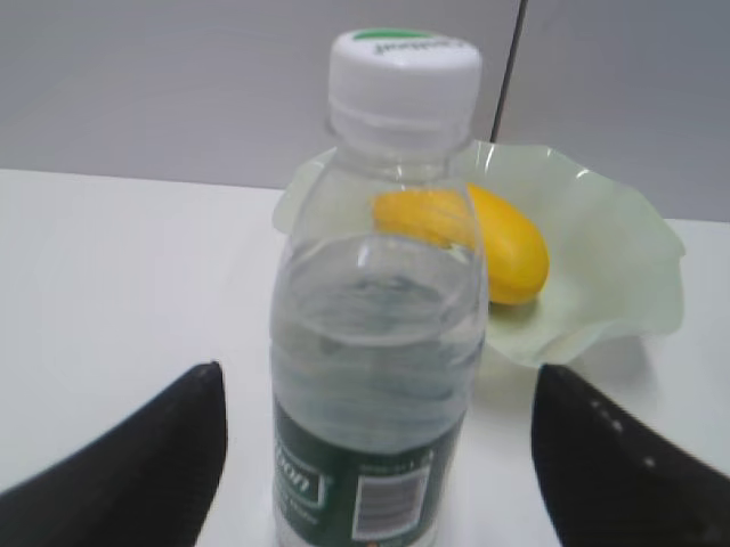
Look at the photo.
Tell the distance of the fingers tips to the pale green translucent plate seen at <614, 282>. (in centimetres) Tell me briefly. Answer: 22.5 centimeters, roughly.
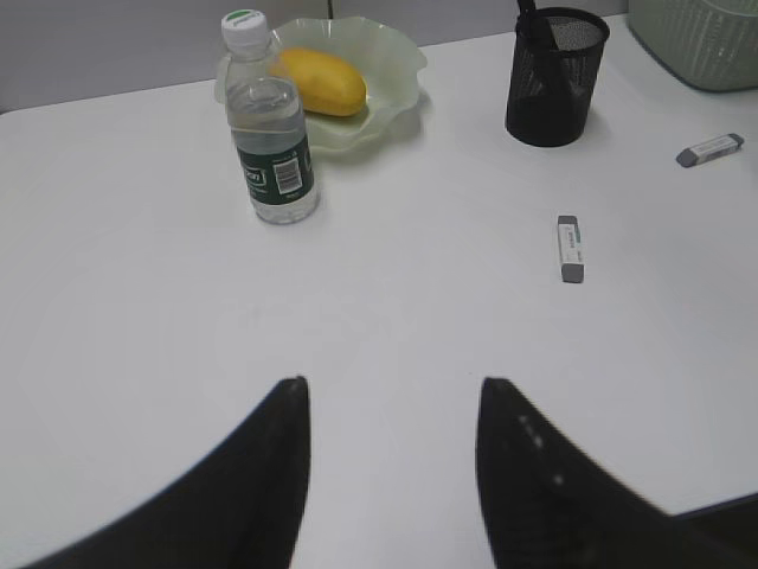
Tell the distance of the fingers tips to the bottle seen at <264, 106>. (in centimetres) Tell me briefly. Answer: 34.4 centimeters, roughly.
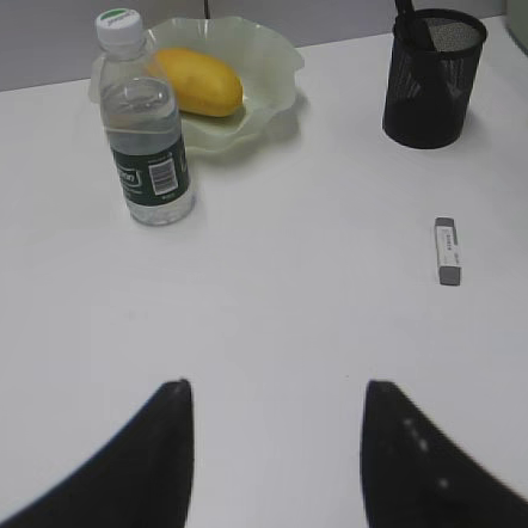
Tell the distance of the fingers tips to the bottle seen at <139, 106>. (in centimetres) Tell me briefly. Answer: 34.4 centimeters, roughly.
